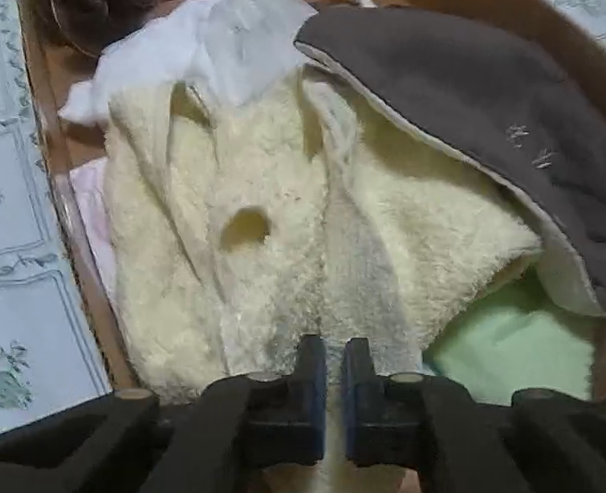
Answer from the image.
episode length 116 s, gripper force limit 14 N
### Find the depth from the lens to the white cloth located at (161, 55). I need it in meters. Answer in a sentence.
The distance from the camera to the white cloth located at (161, 55) is 0.246 m.

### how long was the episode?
The episode was 116 s long.

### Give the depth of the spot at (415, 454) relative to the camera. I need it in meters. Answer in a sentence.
Along the camera's viewing axis, the spot at (415, 454) is 0.098 m out.

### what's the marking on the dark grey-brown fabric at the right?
It has a couple of small, light, star-like stitched marks.

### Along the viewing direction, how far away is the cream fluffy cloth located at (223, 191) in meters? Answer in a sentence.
From the lens, the cream fluffy cloth located at (223, 191) is about 0.164 m away.

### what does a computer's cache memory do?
It keeps frequently used data close to the processor so it can be fetched faster.

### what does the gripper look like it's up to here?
It seems to be picking up or sorting cloths from a box.

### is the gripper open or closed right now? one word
Open

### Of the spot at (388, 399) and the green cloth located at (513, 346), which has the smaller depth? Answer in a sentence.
Of the spot at (388, 399) and the green cloth located at (513, 346), the shallower in depth is the spot at (388, 399).

